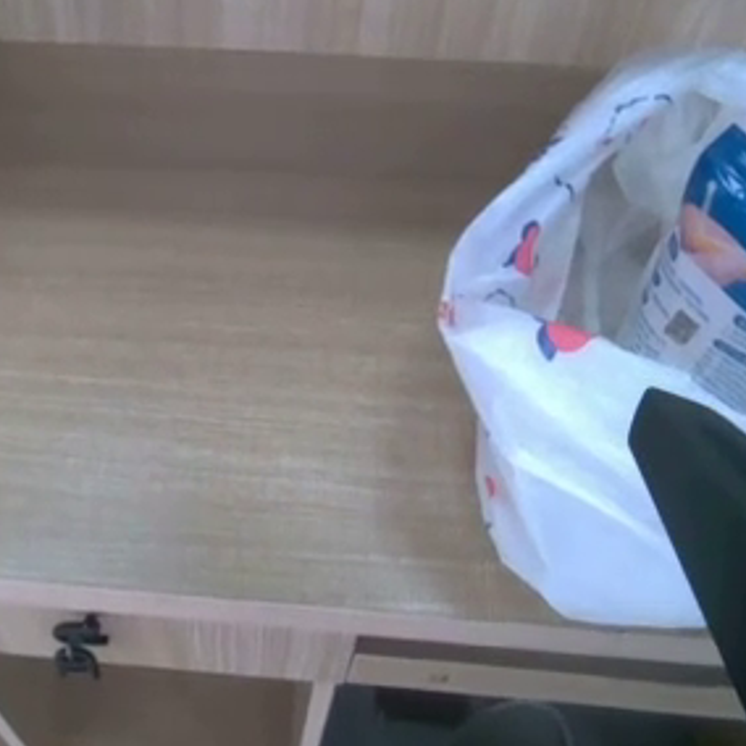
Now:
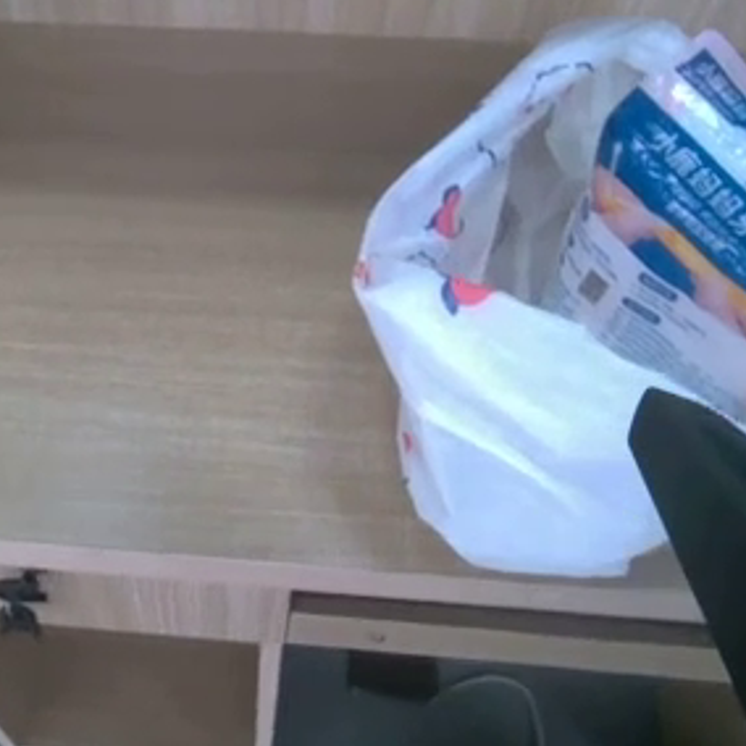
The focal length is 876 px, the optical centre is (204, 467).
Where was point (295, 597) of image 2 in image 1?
[361, 641]
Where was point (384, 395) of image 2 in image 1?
[458, 434]
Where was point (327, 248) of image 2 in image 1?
[390, 279]
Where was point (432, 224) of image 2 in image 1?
[510, 261]
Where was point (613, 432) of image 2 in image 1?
hidden
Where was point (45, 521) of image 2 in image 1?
[113, 565]
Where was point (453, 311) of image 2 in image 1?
[549, 356]
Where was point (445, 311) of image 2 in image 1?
[541, 356]
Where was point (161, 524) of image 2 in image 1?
[232, 568]
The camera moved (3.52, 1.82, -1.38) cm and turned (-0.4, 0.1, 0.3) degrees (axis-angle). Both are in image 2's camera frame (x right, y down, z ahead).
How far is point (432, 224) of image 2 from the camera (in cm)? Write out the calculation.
Match in image 1: (510, 261)
Lens distortion: small
Corrected for the turn = (510, 261) rotated by (0.4, -0.1, -0.3) degrees = (508, 253)
Parallax in x = 508 - 432 = 76 px
Pixels from centre = 508 - 204 = 304 px
Depth = (focal length × move right - pixels from centre × move ahead) / parallax = (876 × 3.52 - 304 × (-1.38)) / 76 = (3083.52 - (-419.52)) / 76 = 3503.04 / 76 = 46.1 cm
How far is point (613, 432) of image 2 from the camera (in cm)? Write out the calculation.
Match in image 1: hidden, so can't triangulate
Depth by eye ≈ 36.8 cm
